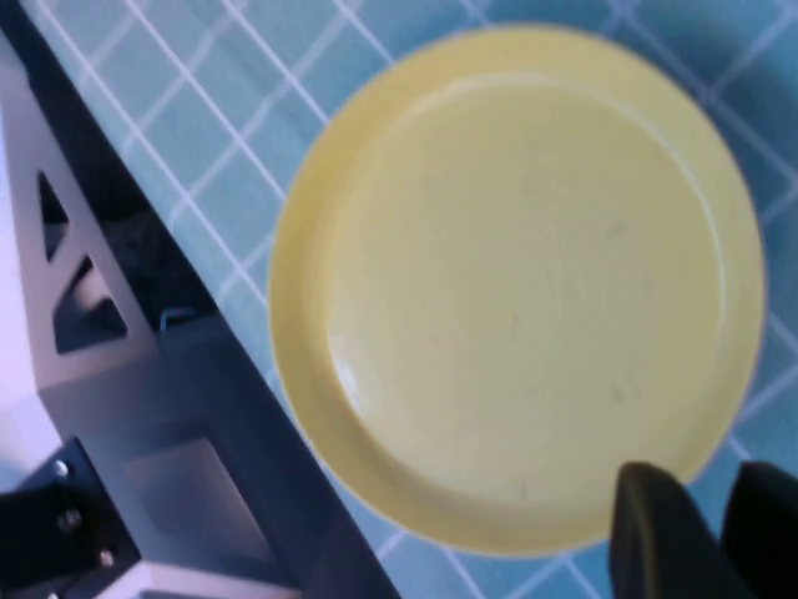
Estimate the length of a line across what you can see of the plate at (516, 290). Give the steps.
Physical span ≈ 21.3 cm
Opposite edges: (303, 430), (727, 149)
Span in pixels = √((727 - 303)² + (430 - 149)²) = 509 px
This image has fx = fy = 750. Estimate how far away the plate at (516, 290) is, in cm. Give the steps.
Distance from the camera = focal length × physical span / span in pixels = 750 × 21.3 / 509 = 31.4 cm
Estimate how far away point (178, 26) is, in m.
0.41
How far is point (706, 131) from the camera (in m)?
0.28
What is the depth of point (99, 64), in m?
0.44
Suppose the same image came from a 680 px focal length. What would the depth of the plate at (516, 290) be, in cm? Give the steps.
Distance from the camera = focal length × physical span / span in pixels = 680 × 21.3 / 509 = 28.5 cm
